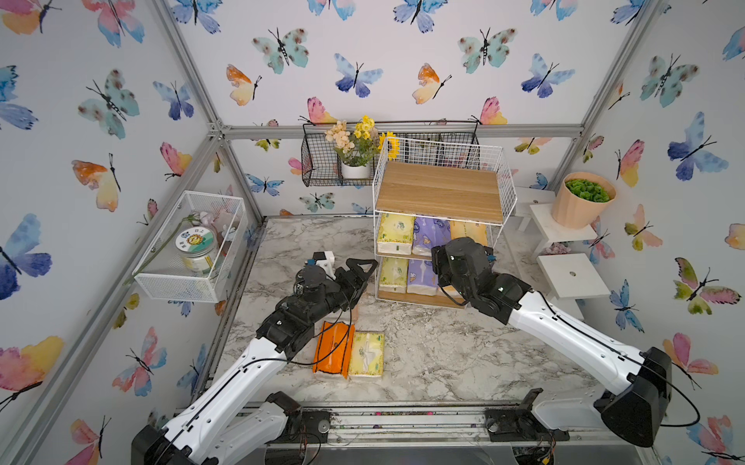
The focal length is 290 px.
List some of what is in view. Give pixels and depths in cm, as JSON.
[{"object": "artificial flowers in white pot", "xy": [356, 155], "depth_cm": 93.9}, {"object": "pink pot with green plant", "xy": [581, 199], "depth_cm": 78.8}]
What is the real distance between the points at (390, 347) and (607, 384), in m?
0.561
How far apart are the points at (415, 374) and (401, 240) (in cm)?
39.3
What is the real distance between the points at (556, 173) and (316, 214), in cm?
96.2
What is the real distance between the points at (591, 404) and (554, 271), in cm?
44.8
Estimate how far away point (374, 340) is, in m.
0.851
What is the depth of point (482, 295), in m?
0.538
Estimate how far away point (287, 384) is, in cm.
82.6
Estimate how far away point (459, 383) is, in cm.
82.3
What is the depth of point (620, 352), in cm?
42.9
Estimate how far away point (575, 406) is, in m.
0.532
